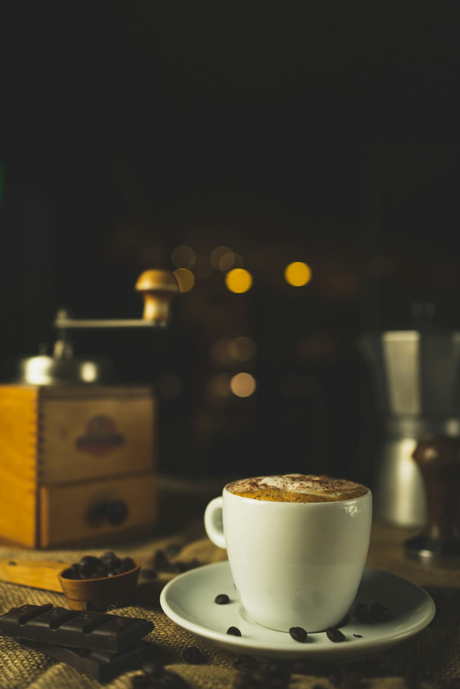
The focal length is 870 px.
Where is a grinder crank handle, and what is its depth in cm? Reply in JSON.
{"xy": [153, 307], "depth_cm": 68.7}
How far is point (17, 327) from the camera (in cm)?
93.8
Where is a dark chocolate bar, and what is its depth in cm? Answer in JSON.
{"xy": [99, 658], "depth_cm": 45.6}
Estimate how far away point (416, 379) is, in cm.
73.6
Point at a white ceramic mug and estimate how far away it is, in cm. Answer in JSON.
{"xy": [292, 556], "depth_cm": 47.2}
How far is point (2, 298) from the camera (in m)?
0.91
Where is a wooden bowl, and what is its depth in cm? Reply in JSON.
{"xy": [100, 590], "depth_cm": 54.1}
